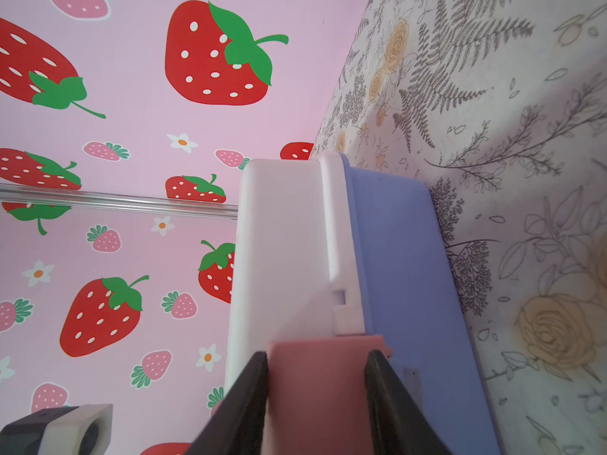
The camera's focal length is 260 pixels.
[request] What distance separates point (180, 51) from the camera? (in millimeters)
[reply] 411mm
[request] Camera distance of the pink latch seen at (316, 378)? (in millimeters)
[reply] 92mm
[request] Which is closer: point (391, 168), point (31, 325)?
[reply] point (391, 168)
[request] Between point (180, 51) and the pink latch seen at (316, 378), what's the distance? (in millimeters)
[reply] 489mm
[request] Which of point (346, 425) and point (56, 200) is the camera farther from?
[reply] point (56, 200)
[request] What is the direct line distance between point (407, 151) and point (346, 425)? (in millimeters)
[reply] 184mm
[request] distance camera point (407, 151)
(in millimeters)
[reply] 205mm
